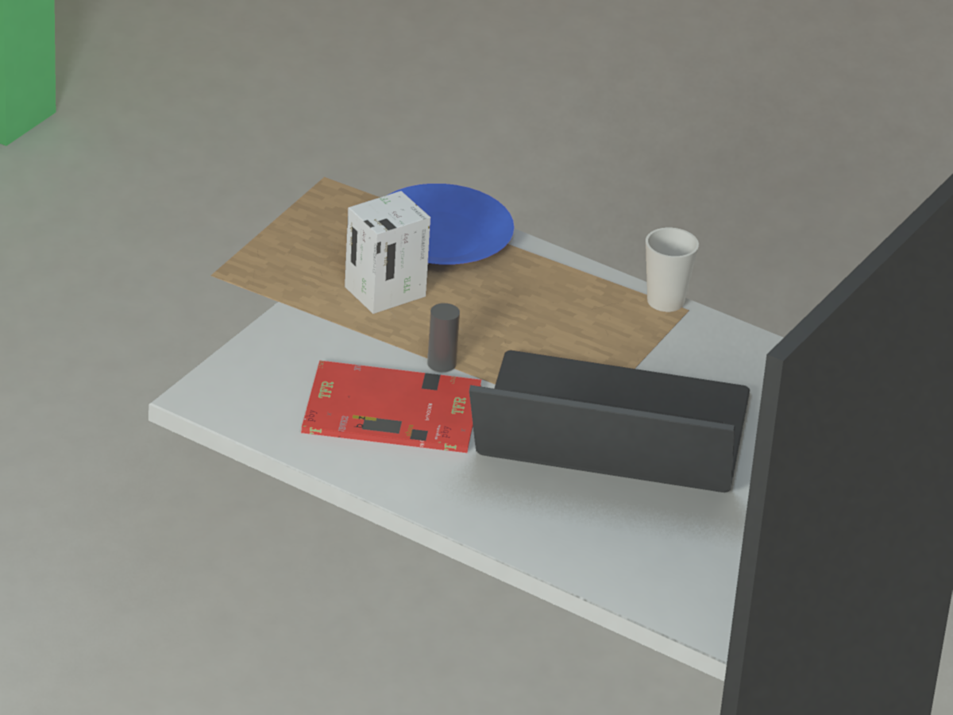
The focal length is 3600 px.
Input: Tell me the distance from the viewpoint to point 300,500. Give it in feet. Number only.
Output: 18.4
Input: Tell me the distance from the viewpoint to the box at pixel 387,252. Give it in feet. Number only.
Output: 14.9
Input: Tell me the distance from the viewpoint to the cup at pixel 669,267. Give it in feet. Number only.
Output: 15.0
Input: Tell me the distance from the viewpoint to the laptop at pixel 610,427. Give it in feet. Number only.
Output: 13.8
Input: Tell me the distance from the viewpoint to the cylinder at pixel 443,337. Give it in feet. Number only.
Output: 14.6
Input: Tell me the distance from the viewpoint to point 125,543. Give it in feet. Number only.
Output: 18.1
